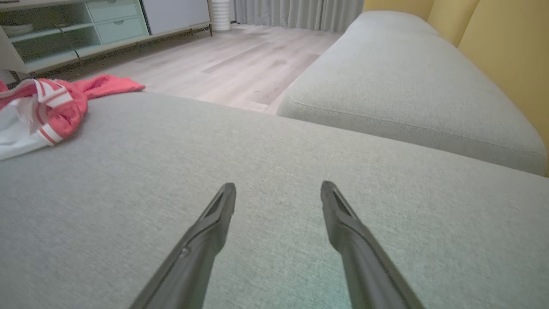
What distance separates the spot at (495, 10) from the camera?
It's roughly 29 inches from the lens.

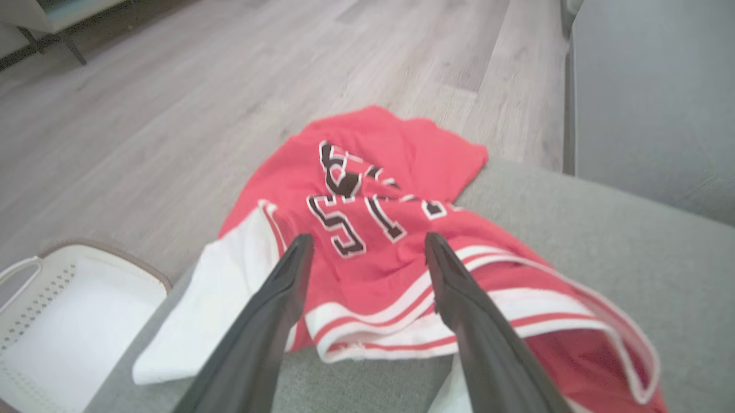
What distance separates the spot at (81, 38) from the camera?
It's roughly 49 inches from the lens.

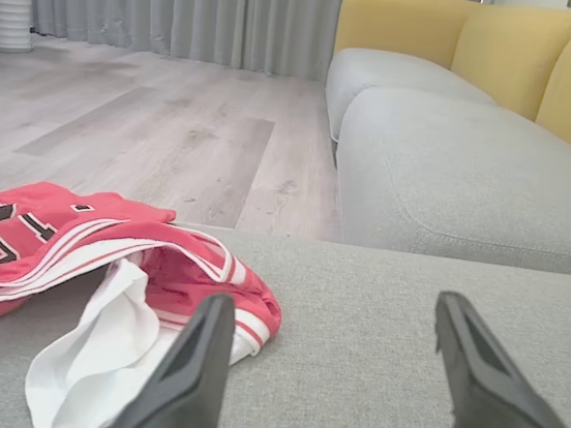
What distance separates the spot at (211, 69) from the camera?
It's roughly 139 inches from the lens.

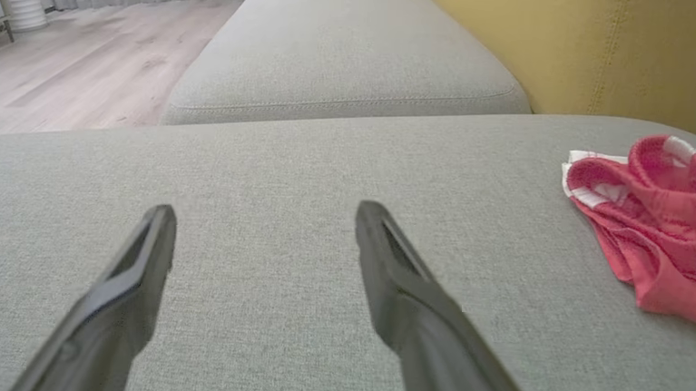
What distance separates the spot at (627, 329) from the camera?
It's roughly 10 inches from the lens.

